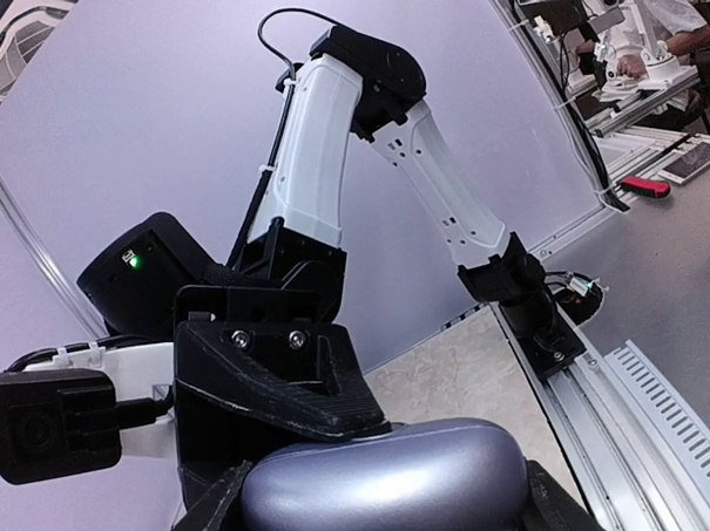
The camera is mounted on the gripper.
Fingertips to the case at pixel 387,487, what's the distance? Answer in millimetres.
24
